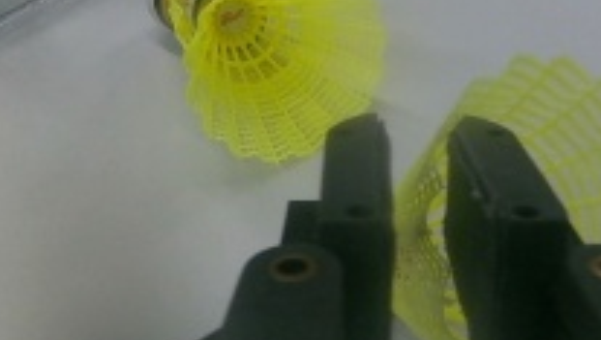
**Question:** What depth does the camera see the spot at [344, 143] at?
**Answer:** Depth: 10.3cm.

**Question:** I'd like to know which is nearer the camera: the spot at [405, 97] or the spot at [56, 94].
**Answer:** The spot at [405, 97].

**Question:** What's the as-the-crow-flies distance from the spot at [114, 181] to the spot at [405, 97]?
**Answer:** 10.3cm

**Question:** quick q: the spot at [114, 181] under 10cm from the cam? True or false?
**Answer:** false

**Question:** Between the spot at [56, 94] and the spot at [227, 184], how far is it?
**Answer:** roughly 10.0cm

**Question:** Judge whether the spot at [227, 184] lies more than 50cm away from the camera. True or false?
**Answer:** false

